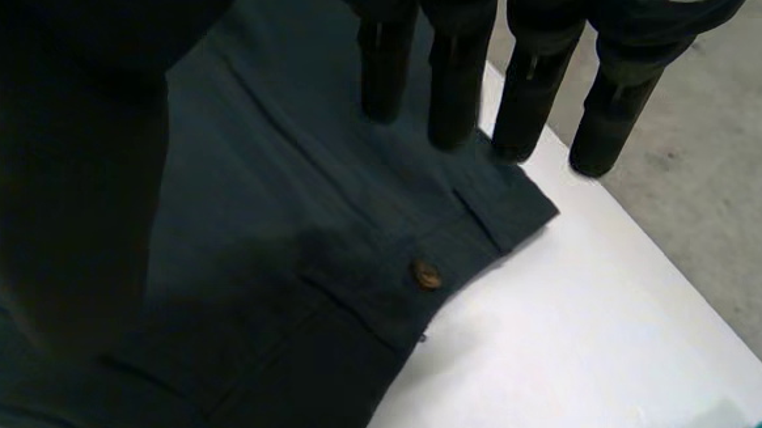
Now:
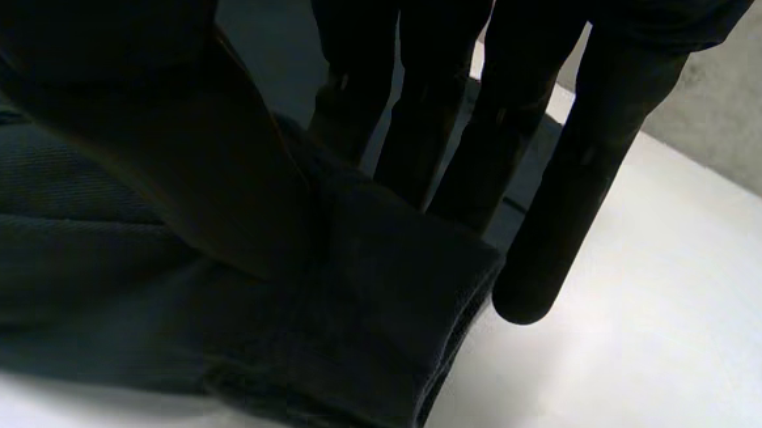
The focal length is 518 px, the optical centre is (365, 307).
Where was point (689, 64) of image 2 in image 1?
[668, 144]
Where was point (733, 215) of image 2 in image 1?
[665, 299]
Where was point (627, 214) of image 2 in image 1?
[570, 274]
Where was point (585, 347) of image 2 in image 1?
[486, 389]
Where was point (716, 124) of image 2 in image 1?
[678, 212]
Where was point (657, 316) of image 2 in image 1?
[561, 375]
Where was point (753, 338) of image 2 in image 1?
[637, 415]
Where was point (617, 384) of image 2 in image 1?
out of view
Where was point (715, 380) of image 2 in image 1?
out of view
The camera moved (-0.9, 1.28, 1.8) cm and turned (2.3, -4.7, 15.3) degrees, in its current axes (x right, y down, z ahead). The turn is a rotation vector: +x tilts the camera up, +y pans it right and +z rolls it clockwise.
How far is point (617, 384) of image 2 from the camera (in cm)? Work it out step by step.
In image 1: out of view, so can't triangulate
Estimated depth ≈ 22.5 cm
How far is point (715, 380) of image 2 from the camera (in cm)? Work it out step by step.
In image 1: out of view, so can't triangulate
Estimated depth ≈ 25.2 cm
